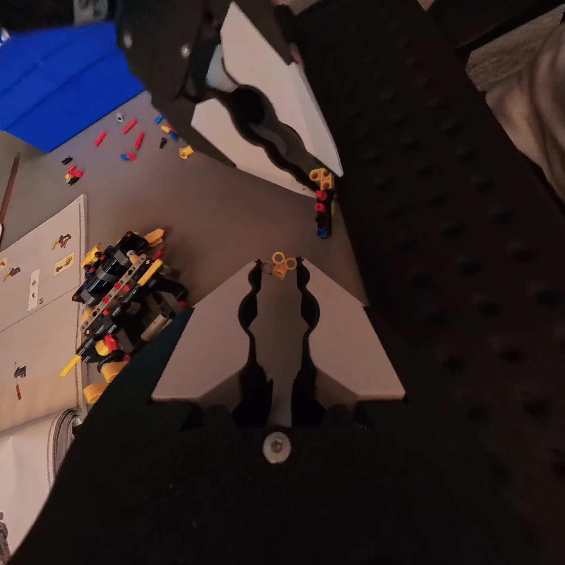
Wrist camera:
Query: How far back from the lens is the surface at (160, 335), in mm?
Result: Approximately 81 mm
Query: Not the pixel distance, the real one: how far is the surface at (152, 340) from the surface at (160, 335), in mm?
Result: Approximately 3 mm
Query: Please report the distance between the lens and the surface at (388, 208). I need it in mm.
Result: Approximately 146 mm
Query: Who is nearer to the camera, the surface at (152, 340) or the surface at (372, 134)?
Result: The surface at (152, 340)
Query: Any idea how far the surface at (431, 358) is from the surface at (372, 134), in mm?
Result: Approximately 148 mm
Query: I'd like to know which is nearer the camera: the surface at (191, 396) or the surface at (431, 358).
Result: The surface at (191, 396)
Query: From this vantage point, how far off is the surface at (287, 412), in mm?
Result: Approximately 154 mm
